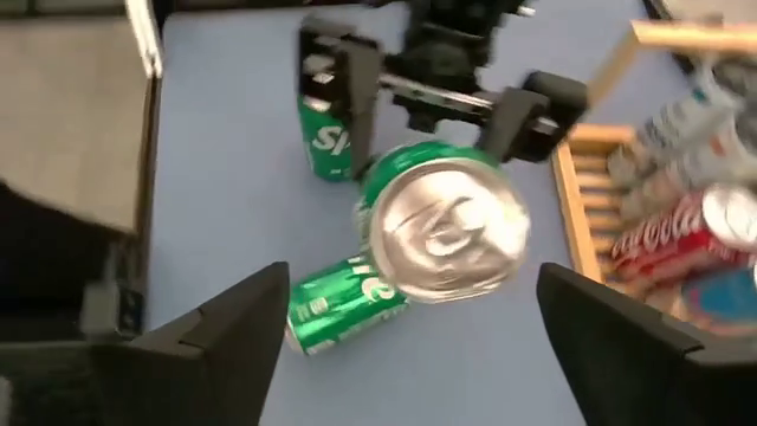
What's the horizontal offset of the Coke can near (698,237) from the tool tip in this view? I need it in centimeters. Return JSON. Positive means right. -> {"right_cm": 25.0}
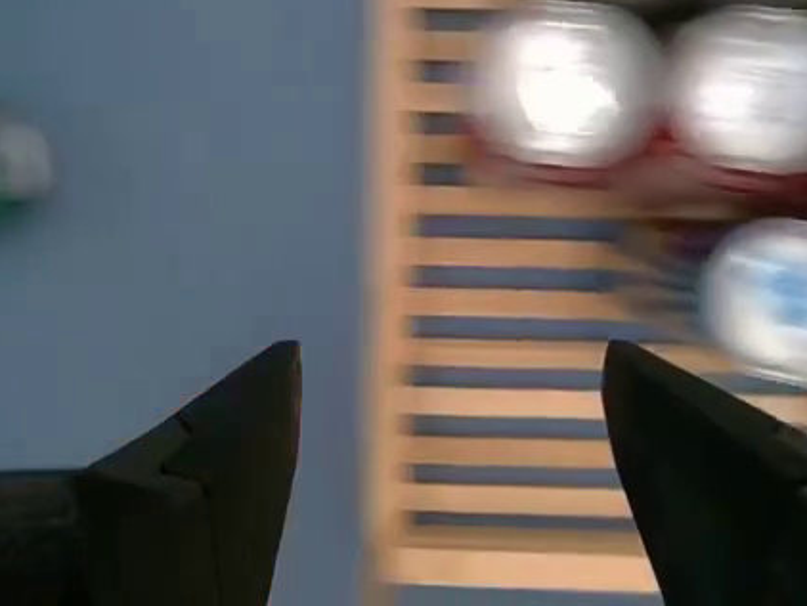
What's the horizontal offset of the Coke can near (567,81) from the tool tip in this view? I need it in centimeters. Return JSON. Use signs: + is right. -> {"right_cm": 4.4}
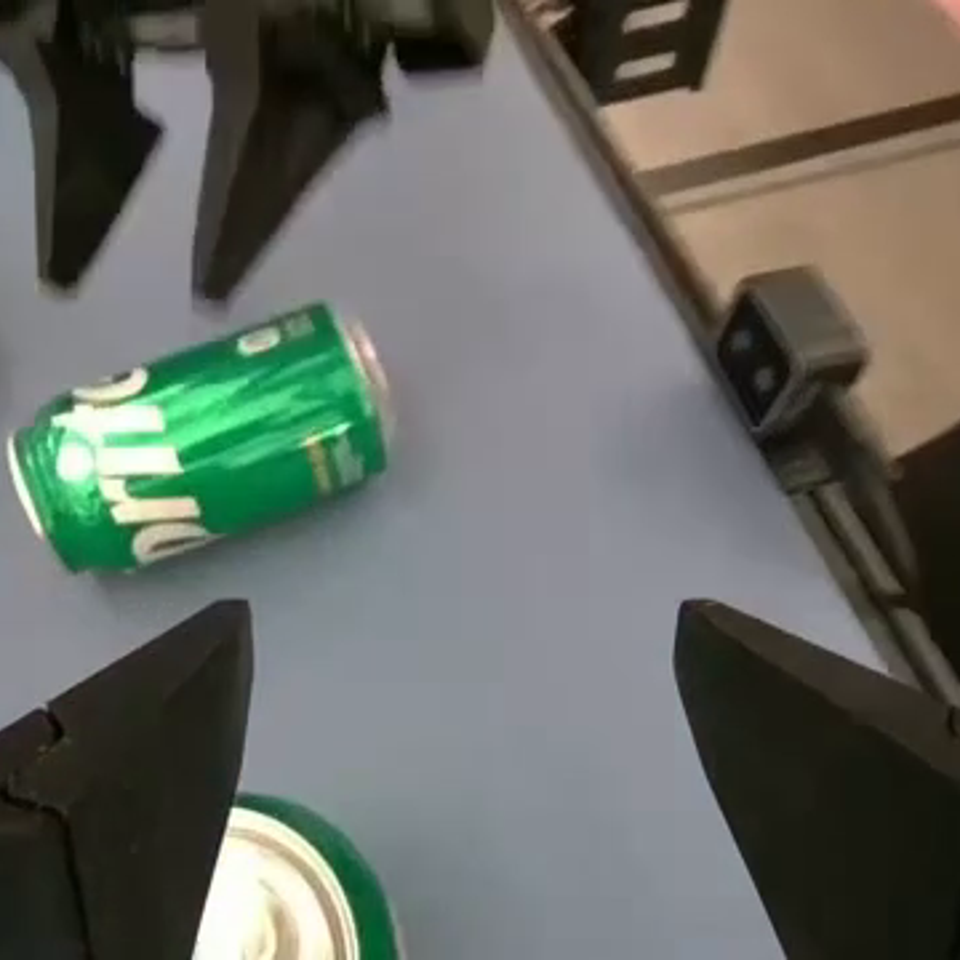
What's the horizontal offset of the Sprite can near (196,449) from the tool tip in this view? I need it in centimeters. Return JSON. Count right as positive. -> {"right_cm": -7.1}
